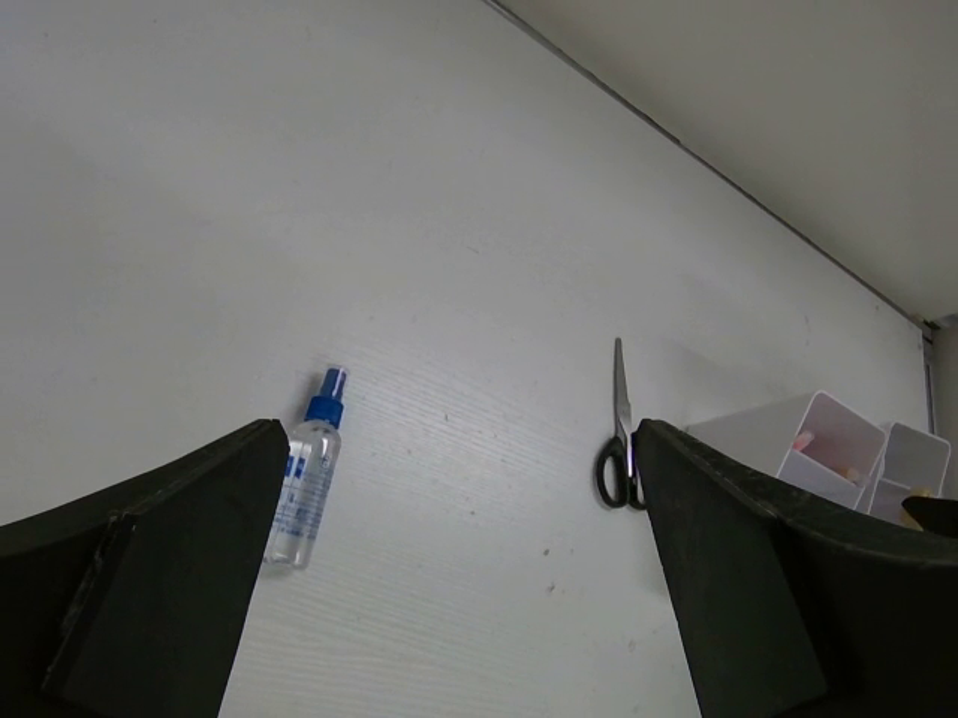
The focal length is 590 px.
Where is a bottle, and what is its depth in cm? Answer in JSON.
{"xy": [315, 440], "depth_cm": 37.4}
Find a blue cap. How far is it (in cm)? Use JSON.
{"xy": [327, 403], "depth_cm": 38.0}
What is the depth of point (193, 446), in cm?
35.5
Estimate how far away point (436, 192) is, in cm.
49.2
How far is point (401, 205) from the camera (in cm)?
47.3
